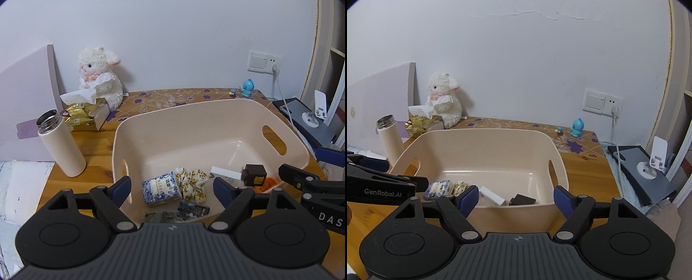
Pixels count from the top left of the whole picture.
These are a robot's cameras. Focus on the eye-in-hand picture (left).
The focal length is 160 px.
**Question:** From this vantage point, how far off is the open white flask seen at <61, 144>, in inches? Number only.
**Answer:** 10.3

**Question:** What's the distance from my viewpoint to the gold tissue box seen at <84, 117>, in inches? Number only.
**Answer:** 16.6

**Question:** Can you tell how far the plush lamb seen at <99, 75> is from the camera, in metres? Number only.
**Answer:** 0.445

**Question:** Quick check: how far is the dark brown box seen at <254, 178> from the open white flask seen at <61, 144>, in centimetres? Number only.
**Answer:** 38.1

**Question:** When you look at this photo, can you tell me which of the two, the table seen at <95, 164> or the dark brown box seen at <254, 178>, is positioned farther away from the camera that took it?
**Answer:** table

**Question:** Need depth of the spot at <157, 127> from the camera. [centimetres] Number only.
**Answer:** 30.7

